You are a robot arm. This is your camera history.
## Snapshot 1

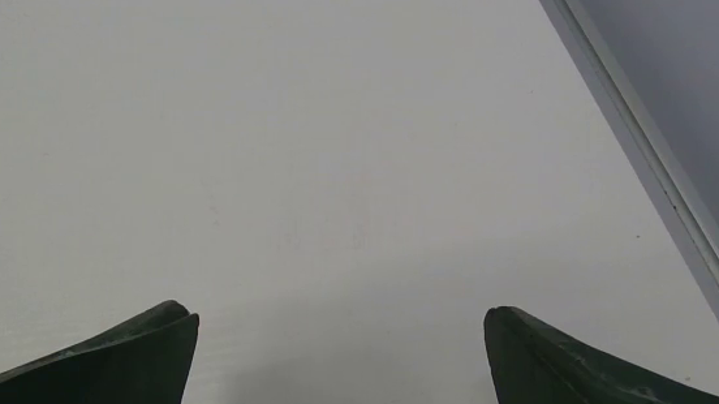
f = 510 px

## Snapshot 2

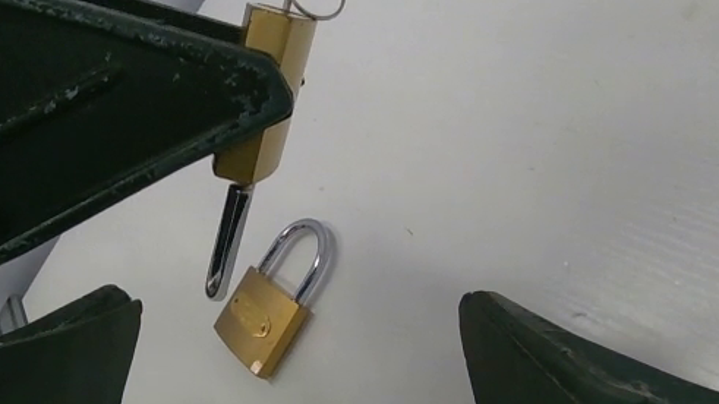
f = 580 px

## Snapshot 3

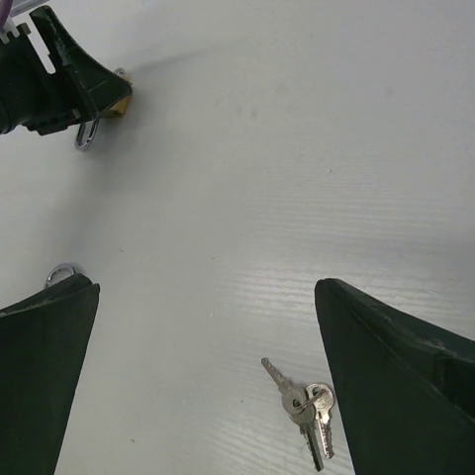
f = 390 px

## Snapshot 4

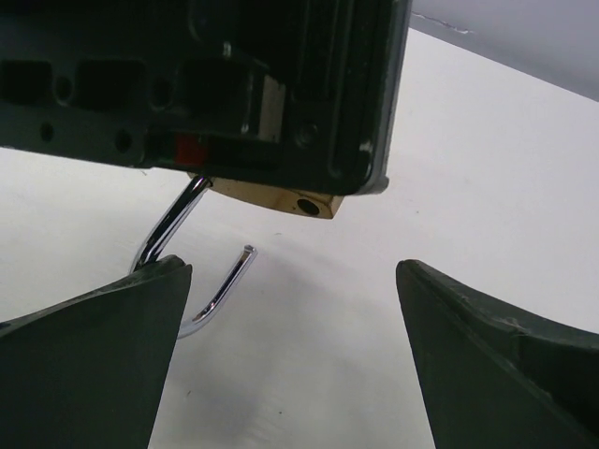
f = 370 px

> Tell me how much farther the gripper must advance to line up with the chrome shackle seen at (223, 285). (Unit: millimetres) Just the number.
33
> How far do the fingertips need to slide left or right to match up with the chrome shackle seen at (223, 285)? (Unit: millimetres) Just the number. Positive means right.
-43
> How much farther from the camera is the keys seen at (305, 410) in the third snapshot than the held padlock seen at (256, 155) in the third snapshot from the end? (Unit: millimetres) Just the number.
118
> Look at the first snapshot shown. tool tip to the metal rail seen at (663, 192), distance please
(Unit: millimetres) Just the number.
219
